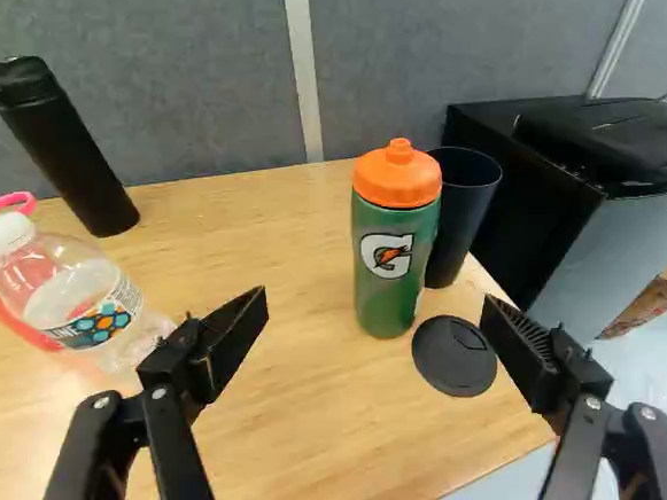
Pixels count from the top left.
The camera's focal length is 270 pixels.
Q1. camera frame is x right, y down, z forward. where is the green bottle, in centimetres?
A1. (1.7, -3.9, 18.9)

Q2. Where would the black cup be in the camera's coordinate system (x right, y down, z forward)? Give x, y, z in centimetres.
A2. (11.5, -7.3, 32.2)

